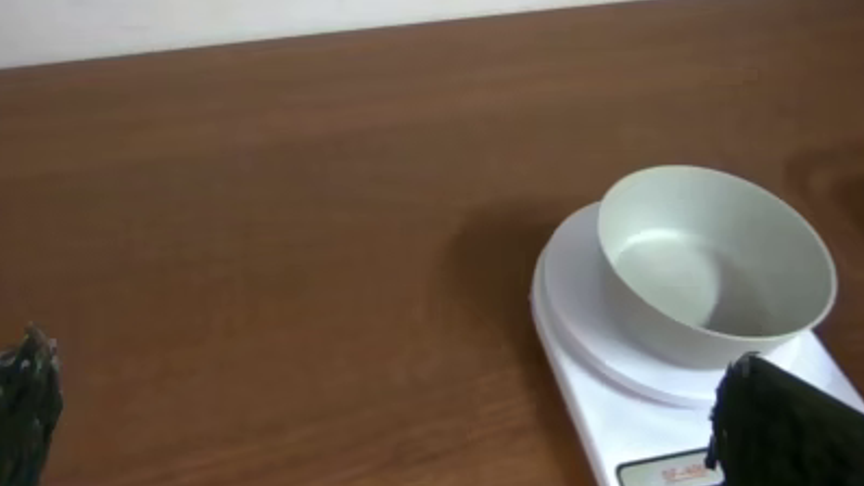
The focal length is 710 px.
> The scale at (641, 400) sits on which side of the fingers, left or right?
right
> How much up-down offset separates the scale at (641, 400) from the TCP's approach line in the tool frame? [cm] Positive means up.
-21.1
> What forward advance puts the fingertips level with the scale at (641, 400)? [cm]
19.9
